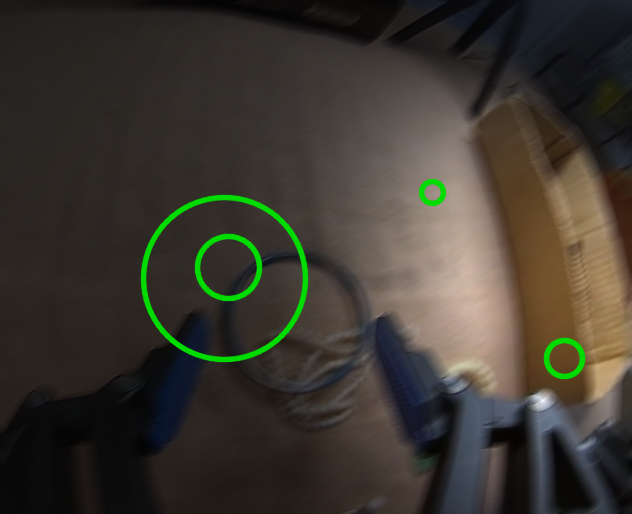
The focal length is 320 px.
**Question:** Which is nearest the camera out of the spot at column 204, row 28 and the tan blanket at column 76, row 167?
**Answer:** tan blanket at column 76, row 167

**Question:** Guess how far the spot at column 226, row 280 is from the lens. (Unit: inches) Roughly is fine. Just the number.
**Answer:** 6

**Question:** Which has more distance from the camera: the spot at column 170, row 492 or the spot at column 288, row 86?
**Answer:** spot at column 288, row 86

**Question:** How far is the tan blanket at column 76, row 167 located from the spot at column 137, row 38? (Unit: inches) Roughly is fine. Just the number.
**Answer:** 5

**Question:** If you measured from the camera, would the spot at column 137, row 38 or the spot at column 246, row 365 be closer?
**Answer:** spot at column 246, row 365

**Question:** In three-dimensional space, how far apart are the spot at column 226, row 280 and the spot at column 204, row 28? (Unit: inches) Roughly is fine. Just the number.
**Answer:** 8

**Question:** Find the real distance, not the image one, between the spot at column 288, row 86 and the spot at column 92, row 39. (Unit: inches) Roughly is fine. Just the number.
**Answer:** 6

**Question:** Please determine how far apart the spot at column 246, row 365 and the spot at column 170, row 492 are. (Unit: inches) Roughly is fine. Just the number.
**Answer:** 3

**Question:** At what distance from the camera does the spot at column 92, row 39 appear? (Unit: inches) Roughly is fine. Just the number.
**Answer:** 6

